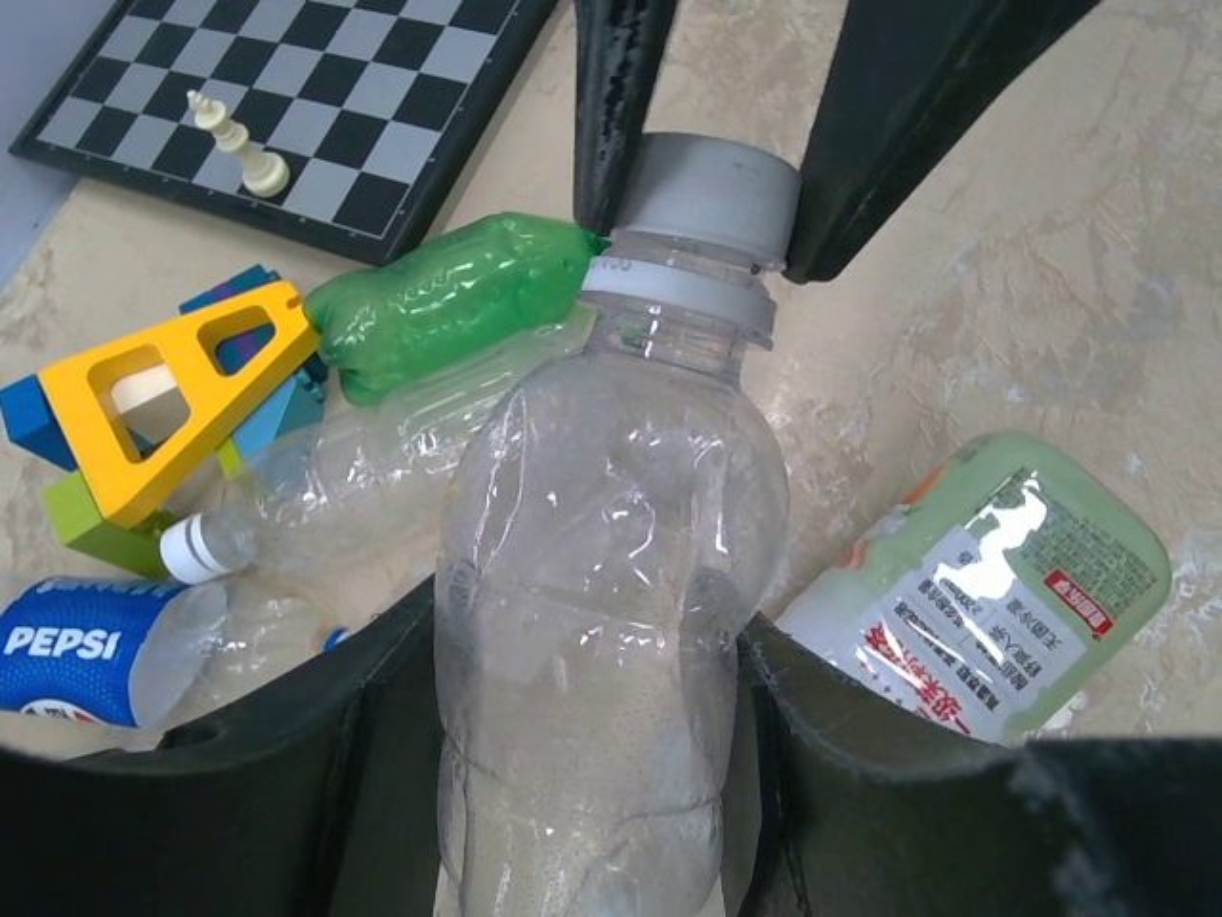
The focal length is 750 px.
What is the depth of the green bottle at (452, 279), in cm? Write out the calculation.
True size ≈ 5.4 cm
Edge pixels: (435, 240), (483, 348)
Size in the image = √((483 − 435)² + (348 − 240)²) = 118 px
Distance from the camera = focal length × true size ÷ size in the image = 750 × 5.4 ÷ 118 = 34.3 cm
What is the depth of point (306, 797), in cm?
6.6
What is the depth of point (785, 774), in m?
0.070
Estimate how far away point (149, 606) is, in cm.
32.3
